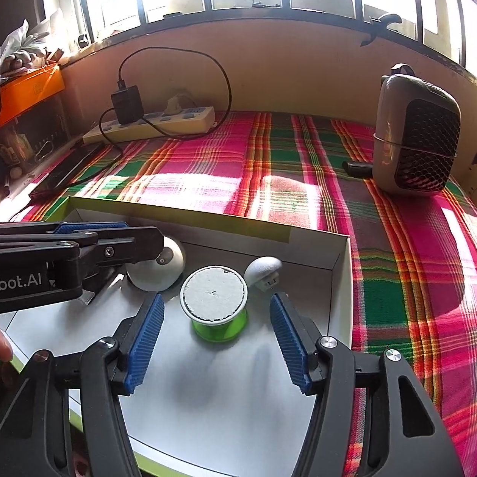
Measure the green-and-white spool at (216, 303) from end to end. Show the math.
True size ≈ 3.2 cm
Edges: (180, 303), (245, 303)
Size in pixels = 245 - 180 = 65 px
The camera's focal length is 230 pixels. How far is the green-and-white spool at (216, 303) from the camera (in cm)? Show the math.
Depth = focal length × true size / size in pixels = 230 × 3.2 / 65 = 11.3 cm
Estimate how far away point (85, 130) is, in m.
0.505
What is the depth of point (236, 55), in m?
0.331
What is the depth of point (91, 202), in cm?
18.9
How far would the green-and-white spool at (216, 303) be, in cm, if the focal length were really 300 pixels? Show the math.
Depth = focal length × true size / size in pixels = 300 × 3.2 / 65 = 14.8 cm
